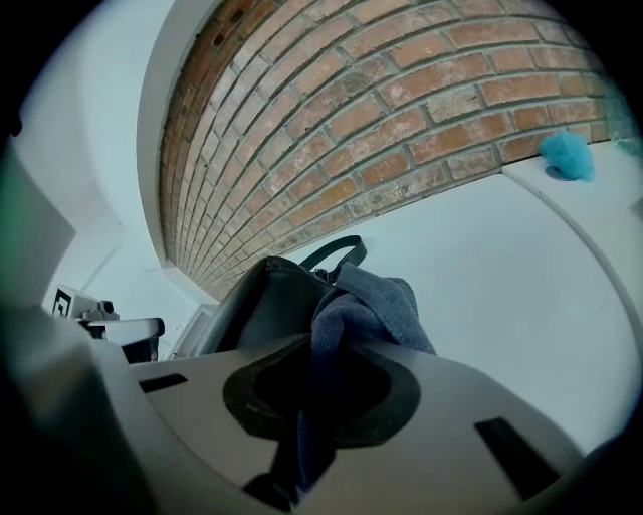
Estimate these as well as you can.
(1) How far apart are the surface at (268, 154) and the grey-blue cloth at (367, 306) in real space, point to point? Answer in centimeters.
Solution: 41.2 cm
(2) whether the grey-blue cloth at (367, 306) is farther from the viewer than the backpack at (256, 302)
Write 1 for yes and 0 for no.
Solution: 0
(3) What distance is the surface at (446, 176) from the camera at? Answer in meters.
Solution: 0.242 m
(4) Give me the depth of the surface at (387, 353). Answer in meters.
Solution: 0.071 m
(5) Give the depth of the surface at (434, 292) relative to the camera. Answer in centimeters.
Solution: 16.1 cm
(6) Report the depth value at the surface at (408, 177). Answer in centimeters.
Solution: 27.6 cm
